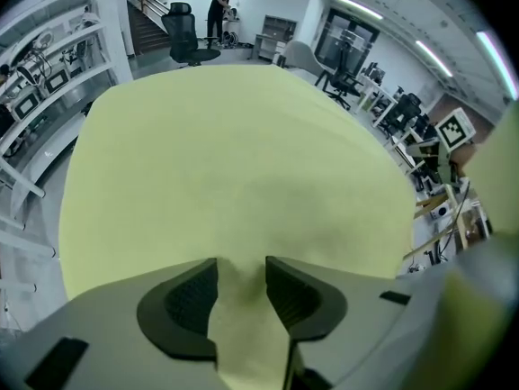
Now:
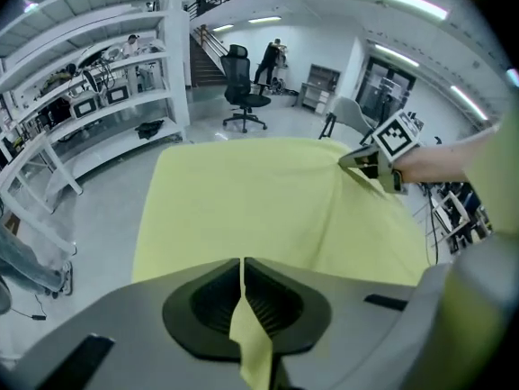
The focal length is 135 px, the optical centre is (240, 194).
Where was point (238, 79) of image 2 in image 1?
[184, 36]
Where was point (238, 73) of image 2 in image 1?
[184, 30]
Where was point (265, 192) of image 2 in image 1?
[176, 88]
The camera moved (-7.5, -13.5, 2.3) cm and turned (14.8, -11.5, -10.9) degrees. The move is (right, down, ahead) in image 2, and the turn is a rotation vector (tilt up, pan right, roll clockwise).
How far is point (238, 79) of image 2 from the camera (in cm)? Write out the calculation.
In image 1: (184, 36)
Lens distortion: too large to triangulate
Depth ≈ 157.2 cm
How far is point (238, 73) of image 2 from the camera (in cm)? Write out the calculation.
In image 1: (184, 30)
Lens distortion: too large to triangulate
Depth ≈ 152.3 cm
